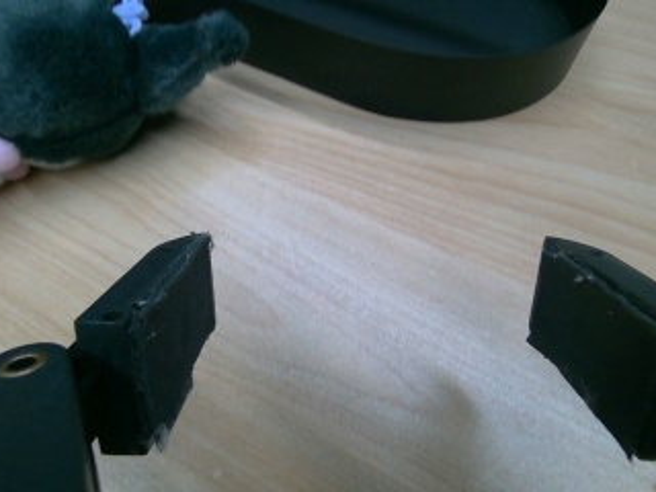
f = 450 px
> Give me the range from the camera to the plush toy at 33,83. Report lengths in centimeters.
About 12.8 cm
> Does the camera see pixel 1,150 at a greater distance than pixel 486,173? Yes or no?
No
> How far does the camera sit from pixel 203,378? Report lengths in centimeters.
About 11.9 cm
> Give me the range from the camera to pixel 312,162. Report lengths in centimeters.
About 16.4 cm
